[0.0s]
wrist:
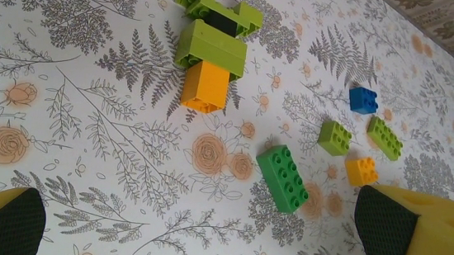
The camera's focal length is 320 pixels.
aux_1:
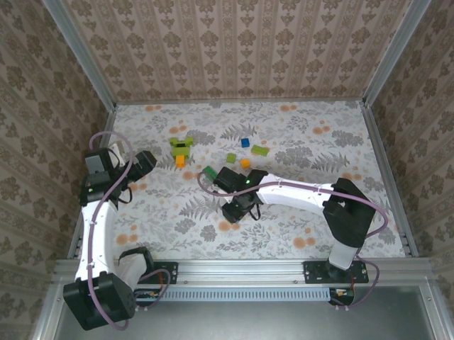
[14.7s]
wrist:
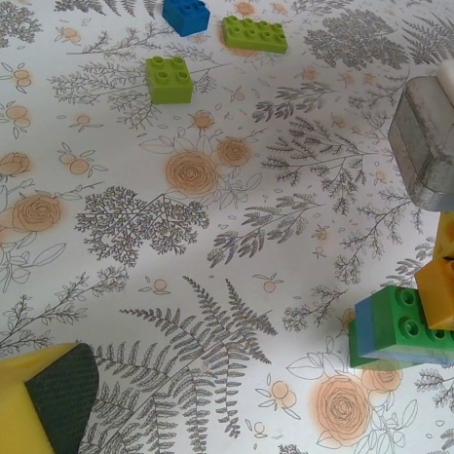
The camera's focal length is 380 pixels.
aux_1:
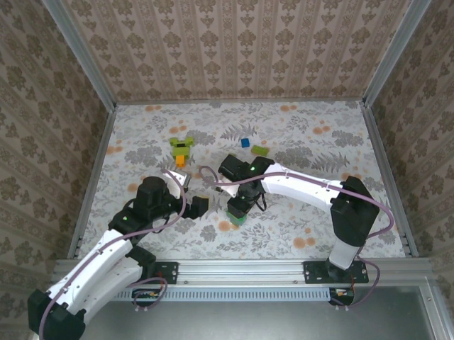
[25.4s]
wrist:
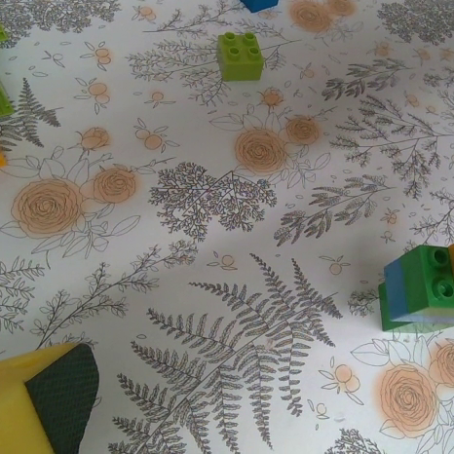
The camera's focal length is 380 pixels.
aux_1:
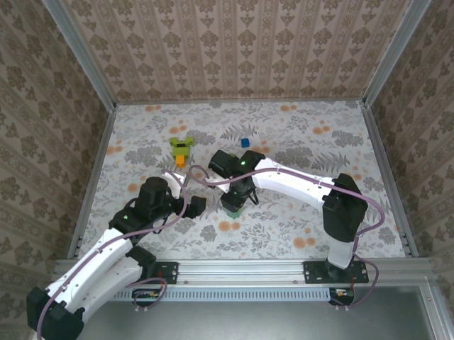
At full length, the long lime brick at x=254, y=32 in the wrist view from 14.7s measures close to 2.5 inches.
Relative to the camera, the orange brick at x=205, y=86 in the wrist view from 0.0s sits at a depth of 11.7 inches.
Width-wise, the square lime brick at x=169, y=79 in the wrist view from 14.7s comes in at 1.3 inches.
